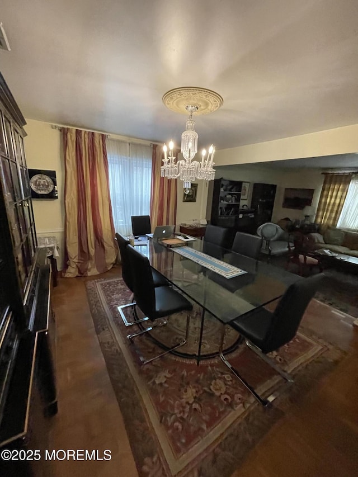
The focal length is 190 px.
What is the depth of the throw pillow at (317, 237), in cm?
412.1
